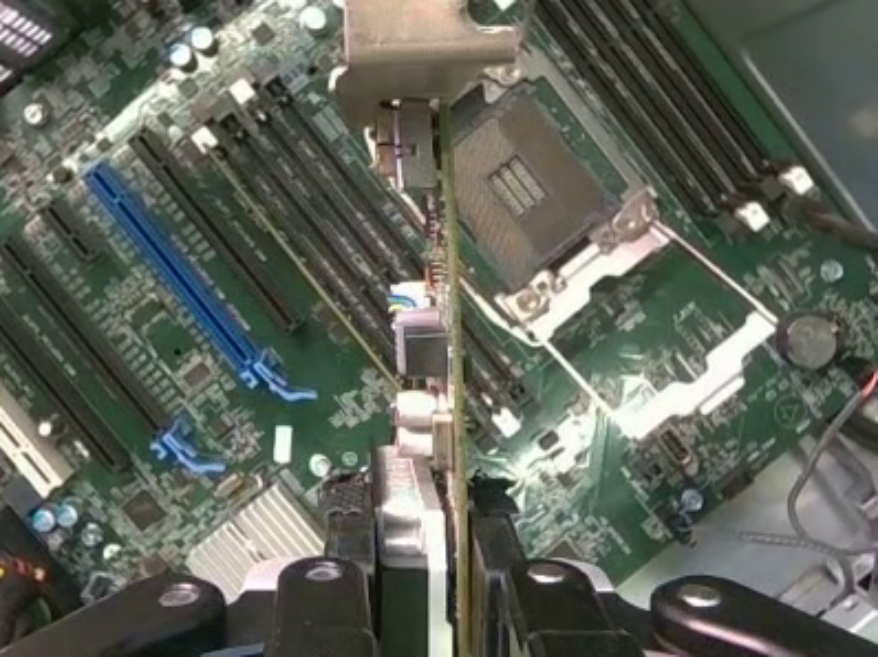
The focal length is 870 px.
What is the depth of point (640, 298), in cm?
32.3
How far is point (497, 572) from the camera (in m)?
0.118
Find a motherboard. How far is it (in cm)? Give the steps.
Pixel: (131, 294)
Endpoints: (35, 532), (680, 4)
Size in the image = sqrt((680 - 35)**2 + (532 - 4)**2) = 834 px
Real size ~ 30.5 cm
Depth = focal length * real size / size in the image = 870 * 30.5 / 834 = 31.8 cm
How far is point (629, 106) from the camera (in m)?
0.318
